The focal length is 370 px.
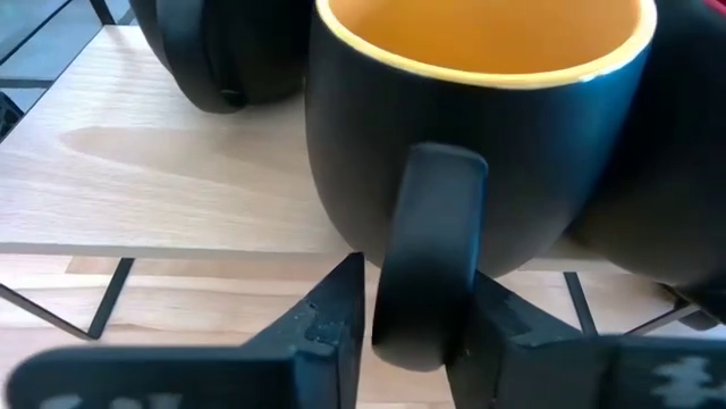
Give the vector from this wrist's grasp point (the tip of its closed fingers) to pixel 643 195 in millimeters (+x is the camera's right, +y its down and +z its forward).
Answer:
(90, -22, 21)

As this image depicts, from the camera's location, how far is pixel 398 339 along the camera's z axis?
0.078m

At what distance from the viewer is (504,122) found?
7.9cm

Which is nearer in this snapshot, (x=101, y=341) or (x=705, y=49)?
(x=705, y=49)

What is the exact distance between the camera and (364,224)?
0.117 metres

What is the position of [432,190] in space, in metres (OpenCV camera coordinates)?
(0.015, -0.003, 0.079)

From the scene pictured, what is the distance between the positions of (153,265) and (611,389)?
0.357 m

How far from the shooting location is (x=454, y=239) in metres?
0.075

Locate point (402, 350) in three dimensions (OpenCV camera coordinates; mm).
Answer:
(9, 32, 80)

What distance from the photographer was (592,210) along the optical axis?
0.486 feet

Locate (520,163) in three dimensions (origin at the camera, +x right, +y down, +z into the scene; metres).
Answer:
(0.038, -0.010, 0.087)

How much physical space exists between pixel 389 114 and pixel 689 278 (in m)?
0.140

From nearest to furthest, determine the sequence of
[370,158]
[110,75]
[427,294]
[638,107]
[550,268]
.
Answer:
[427,294]
[370,158]
[638,107]
[550,268]
[110,75]

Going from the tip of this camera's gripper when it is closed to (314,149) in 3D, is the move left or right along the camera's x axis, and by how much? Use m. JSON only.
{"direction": "left", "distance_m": 0.025}

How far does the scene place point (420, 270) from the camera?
2.93 inches

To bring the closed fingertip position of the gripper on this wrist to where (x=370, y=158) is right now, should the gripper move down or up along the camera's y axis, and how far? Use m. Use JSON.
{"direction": "up", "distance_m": 0.030}

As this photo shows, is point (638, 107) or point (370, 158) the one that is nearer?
point (370, 158)

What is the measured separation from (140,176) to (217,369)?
0.637ft

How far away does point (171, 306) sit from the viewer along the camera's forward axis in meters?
0.304

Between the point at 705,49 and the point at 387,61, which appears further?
the point at 705,49

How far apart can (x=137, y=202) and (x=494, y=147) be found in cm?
17.7

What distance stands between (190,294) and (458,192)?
0.970 ft

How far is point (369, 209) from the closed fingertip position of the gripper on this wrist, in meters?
0.019

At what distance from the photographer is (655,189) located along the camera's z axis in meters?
0.126

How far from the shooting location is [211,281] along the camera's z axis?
31.8 centimetres

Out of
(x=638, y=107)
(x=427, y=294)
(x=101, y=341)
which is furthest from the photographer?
(x=101, y=341)

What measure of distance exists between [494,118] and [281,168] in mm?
143
